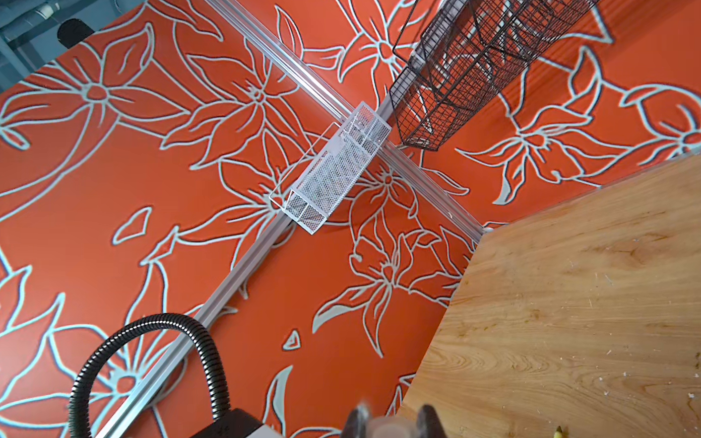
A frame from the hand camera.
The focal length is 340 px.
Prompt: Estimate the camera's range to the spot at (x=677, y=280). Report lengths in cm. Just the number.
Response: 33.6

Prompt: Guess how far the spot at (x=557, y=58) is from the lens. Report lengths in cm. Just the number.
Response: 49.3

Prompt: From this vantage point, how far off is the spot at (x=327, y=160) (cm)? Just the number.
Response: 69.2

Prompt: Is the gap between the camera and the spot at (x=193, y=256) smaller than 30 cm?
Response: No

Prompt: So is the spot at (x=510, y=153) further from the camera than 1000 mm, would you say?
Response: No

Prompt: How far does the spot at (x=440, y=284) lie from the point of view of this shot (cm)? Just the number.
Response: 85.3

